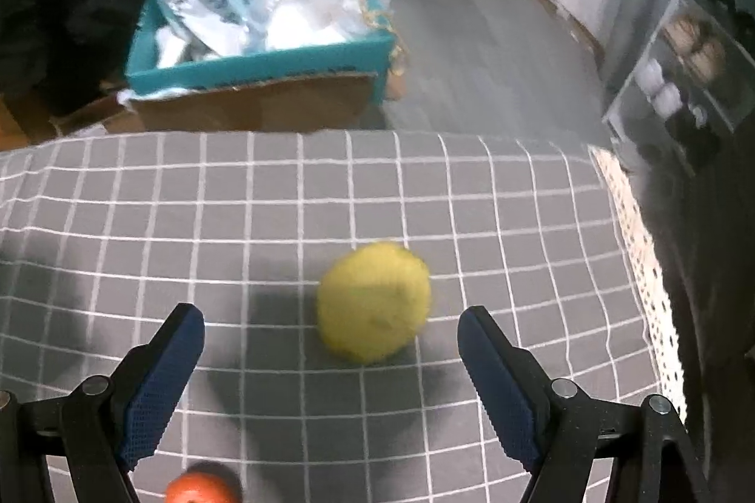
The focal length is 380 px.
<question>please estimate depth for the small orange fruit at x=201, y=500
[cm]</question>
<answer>approximately 15.4 cm</answer>
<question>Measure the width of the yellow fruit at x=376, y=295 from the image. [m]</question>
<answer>approximately 0.078 m</answer>
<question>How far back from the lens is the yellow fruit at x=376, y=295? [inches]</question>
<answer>approximately 8.2 in</answer>
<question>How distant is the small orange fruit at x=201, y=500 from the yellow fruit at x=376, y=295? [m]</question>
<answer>approximately 0.160 m</answer>
